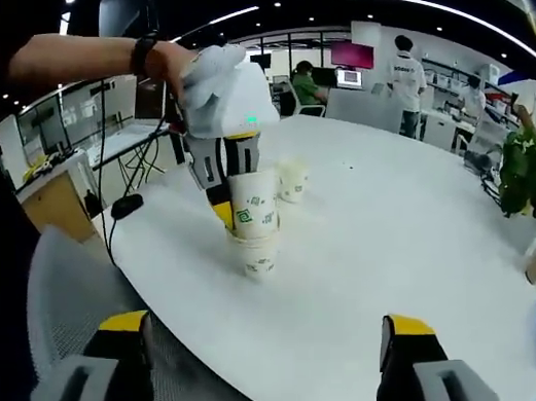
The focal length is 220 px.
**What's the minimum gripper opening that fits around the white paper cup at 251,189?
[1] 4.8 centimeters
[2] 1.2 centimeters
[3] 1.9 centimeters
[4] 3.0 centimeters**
1

